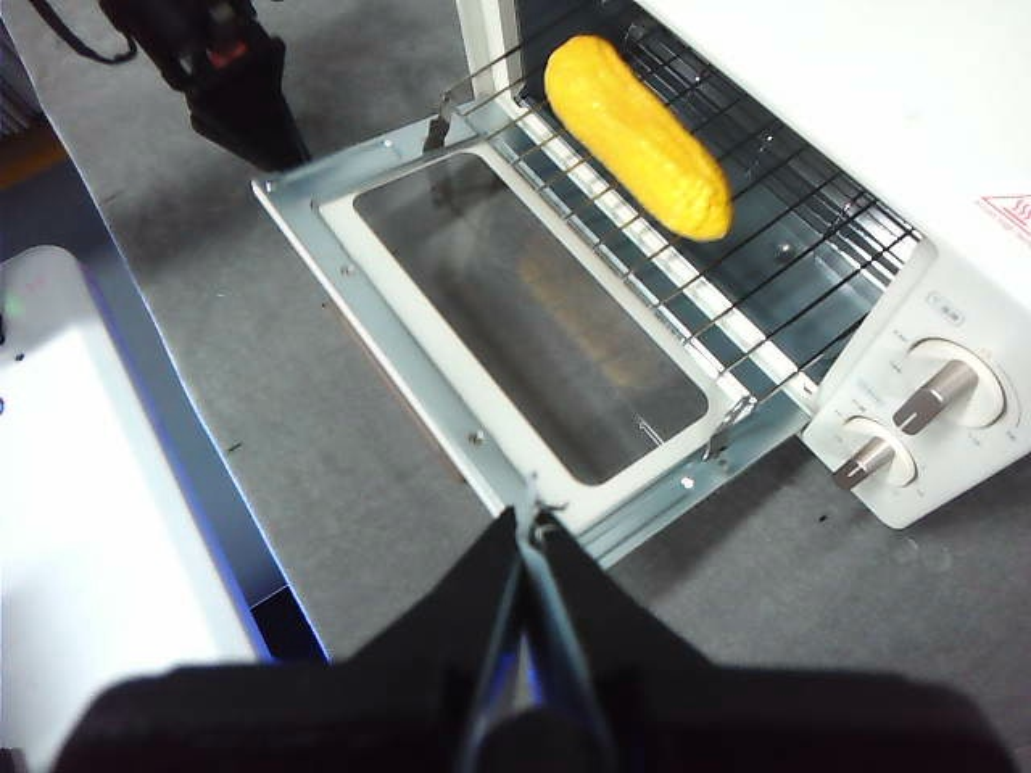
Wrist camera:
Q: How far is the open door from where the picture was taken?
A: around 0.346 m
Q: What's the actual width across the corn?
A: around 0.041 m
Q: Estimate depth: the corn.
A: around 0.352 m
